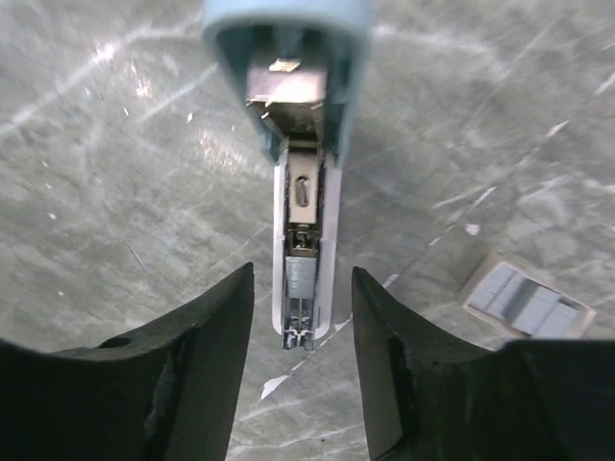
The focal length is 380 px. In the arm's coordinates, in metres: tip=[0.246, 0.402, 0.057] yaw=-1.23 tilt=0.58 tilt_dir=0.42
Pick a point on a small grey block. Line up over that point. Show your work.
Small grey block: at (301, 279)
Going straight down, the gripper lands at: (303, 263)
Gap right in the picture ≈ -0.001 m
Gap up in the picture ≈ -0.008 m
Picture right, in the arm's axes = (cos(yaw), sin(yaw)) = (cos(-1.23), sin(-1.23)) = (0.334, -0.942)
Picture up, in the arm's axes = (-sin(yaw), cos(yaw)) = (0.942, 0.334)
Move = gap right × picture right + gap up × picture up = -0.001 × (0.334, -0.942) + (-0.008) × (0.942, 0.334) = (-0.008, -0.002) m
Goal = tip + move = (0.246, 0.402) + (-0.008, -0.002) = (0.238, 0.400) m
Distance to move = √((-0.008)² + (-0.002)²) = 0.008 m
Lined up before the move (within 0.02 m)? 0.008 < 0.02, so yes
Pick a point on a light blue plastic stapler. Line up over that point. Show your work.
Light blue plastic stapler: at (303, 182)
Going straight down, the gripper lands at: (303, 263)
Gap right in the picture ≈ 0.003 m
Gap up in the picture ≈ 0.037 m
Picture right, in the arm's axes = (cos(yaw), sin(yaw)) = (cos(-1.23), sin(-1.23)) = (0.334, -0.942)
Picture up, in the arm's axes = (-sin(yaw), cos(yaw)) = (0.942, 0.334)
Move = gap right × picture right + gap up × picture up = 0.003 × (0.334, -0.942) + 0.037 × (0.942, 0.334) = (0.036, 0.010) m
Goal = tip + move = (0.246, 0.402) + (0.036, 0.010) = (0.282, 0.412) m
Distance to move = √(0.036² + 0.010²) = 0.037 m
Lined up before the move (within 0.02 m)? 0.037 ≥ 0.02, so no
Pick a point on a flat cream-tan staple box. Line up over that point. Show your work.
Flat cream-tan staple box: at (527, 305)
Going straight down, the gripper lands at: (303, 263)
Gap right in the picture ≈ 0.107 m
Gap up in the picture ≈ -0.028 m
Picture right, in the arm's axes = (cos(yaw), sin(yaw)) = (cos(-1.23), sin(-1.23)) = (0.334, -0.942)
Picture up, in the arm's axes = (-sin(yaw), cos(yaw)) = (0.942, 0.334)
Move = gap right × picture right + gap up × picture up = 0.107 × (0.334, -0.942) + (-0.028) × (0.942, 0.334) = (0.009, -0.110) m
Goal = tip + move = (0.246, 0.402) + (0.009, -0.110) = (0.255, 0.292) m
Distance to move = √(0.009² + (-0.110)²) = 0.110 m
Lined up before the move (within 0.02 m)? 0.110 ≥ 0.02, so no
